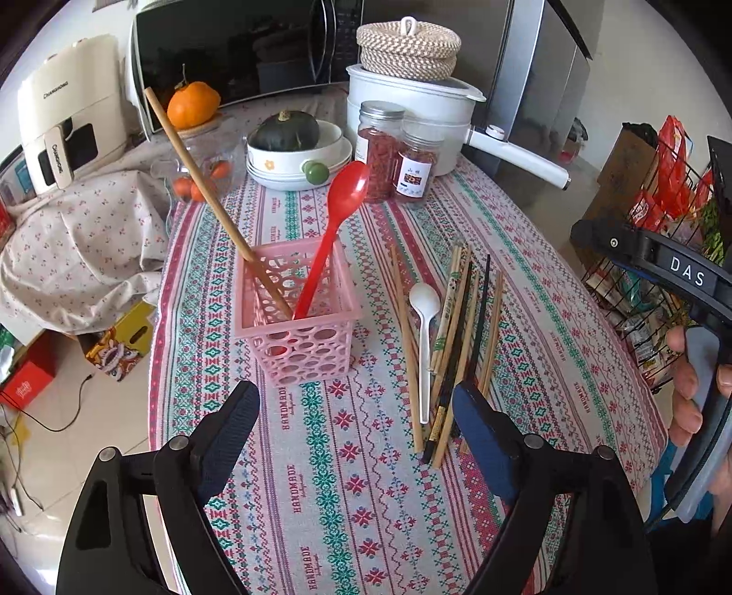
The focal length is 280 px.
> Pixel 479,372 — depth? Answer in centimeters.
25.4 cm.
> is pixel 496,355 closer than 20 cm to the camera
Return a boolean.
False
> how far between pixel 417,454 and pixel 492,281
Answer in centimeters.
23.1 cm.
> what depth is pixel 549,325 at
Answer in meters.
0.291 m.
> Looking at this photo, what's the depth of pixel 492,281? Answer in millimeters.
328 mm.
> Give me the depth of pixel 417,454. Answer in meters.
0.207 m.
